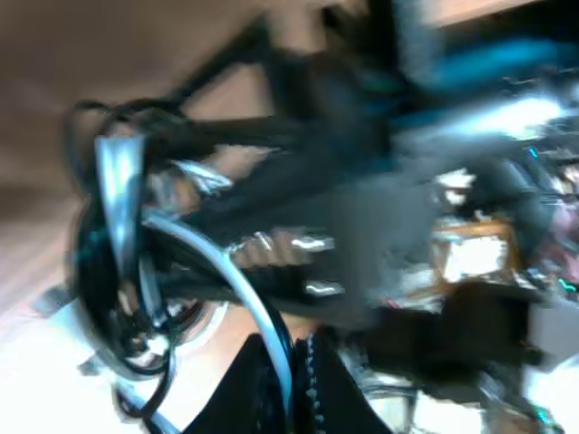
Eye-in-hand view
Operator: Looking at this photo, is the surface at (327, 391) farther from the camera than the surface at (152, 72)?
Robot: No
Operator: Looking at this photo, is the surface at (3, 380) farther from the camera than the surface at (553, 117)?
Robot: Yes
Operator: Looking at this photo, is the surface at (17, 103) farther from the camera than the surface at (460, 87)?
Robot: Yes
Operator: Tell me if the surface at (565, 66) is beyond 8cm from the camera.
Robot: Yes
